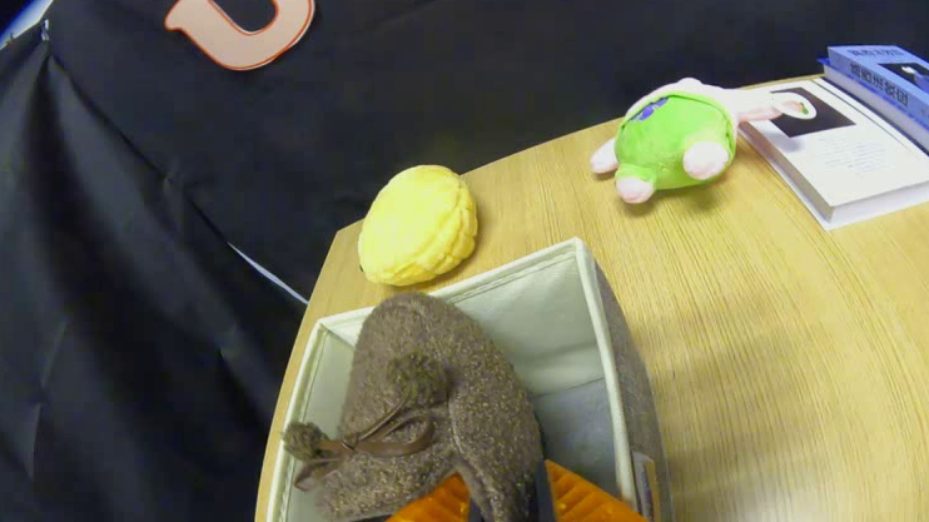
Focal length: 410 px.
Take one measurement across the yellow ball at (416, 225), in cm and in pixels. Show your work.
Physical size ~ 13.2 cm
Opposite edges: (362, 225), (476, 225)
Size in the image = 476 - 362 = 114 px
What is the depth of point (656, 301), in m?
0.347
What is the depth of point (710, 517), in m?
0.214
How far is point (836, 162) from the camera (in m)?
0.290
